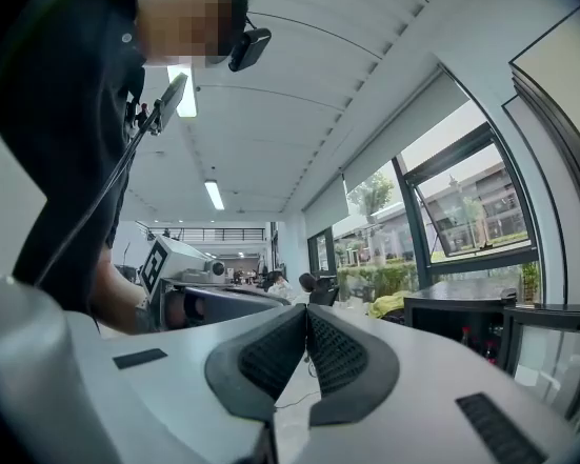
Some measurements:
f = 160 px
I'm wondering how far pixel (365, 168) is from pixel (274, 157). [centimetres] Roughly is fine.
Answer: 137
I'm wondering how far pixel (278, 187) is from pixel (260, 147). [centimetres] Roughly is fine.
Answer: 118
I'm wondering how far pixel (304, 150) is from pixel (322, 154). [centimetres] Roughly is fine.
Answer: 27
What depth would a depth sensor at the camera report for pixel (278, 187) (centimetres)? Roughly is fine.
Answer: 322
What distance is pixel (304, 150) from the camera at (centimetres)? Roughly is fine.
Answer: 219
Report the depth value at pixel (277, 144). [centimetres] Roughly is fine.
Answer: 204
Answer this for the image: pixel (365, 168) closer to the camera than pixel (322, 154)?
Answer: Yes
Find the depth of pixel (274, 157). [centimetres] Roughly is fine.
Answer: 230
